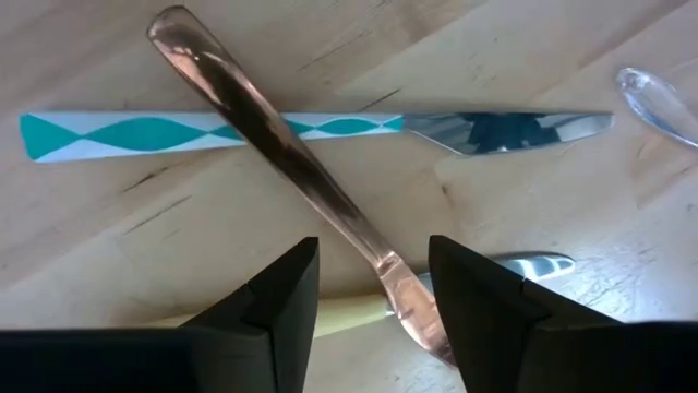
Is this statement false or true: the pale yellow handle at x=347, y=312 is not to the left of the teal-and-white patterned knife at x=67, y=135?
Options: false | true

true

For someone standing opposite the camera and facing it, is the teal-and-white patterned knife at x=67, y=135 to their left or right of the pale yellow handle at x=347, y=312?
Options: left | right

right

Trimming the picture strip by strip from its top, does the slim copper-coloured utensil at x=188, y=45 survive longer than the pale yellow handle at x=347, y=312?
Options: yes | no

no

Assuming x increases rightward, does the slim copper-coloured utensil at x=188, y=45 have a smaller x-coordinate than the image's centre pixel?
Options: yes | no

yes

A person stands in front of the camera, facing it. Which of their hands, left or right, is farther from the slim copper-coloured utensil at x=188, y=45?
Options: right | left

left

Would a line sliding down from the top of the photo reach the pale yellow handle at x=347, y=312 before the slim copper-coloured utensil at x=188, y=45?
Options: yes | no

no

